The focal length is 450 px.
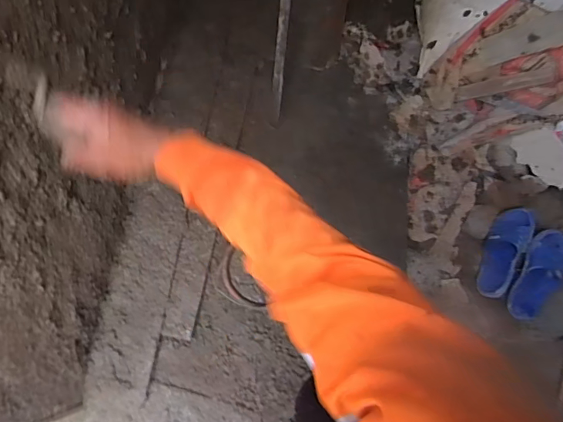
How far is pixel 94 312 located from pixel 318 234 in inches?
37.26

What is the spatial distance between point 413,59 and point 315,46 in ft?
1.146

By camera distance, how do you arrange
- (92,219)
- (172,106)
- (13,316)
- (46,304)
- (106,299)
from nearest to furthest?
(13,316)
(46,304)
(92,219)
(106,299)
(172,106)

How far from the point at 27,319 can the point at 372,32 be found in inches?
55.80

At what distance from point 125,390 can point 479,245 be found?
1.106m

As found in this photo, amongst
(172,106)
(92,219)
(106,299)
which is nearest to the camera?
(92,219)

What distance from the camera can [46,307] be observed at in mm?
909

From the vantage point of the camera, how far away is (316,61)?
1.542 meters

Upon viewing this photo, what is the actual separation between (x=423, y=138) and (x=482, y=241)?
373mm

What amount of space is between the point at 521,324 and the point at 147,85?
1.272 meters

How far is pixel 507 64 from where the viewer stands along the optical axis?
1.467 m

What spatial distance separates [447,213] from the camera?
4.754 feet

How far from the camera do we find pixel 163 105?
1.393m

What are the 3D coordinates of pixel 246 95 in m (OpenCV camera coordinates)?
(-0.119, -0.383, 1.499)

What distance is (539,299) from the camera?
1322mm

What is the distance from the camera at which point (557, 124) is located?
4.491 feet

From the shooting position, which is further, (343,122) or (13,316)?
(343,122)

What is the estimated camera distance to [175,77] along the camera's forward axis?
1.476 meters

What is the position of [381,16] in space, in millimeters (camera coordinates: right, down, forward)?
(355, -695, 1638)

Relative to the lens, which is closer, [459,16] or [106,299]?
[106,299]

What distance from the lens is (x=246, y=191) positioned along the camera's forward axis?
17.87 inches

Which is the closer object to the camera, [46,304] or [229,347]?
[46,304]

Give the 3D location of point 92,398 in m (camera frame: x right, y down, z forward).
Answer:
(-0.505, 0.502, 1.181)
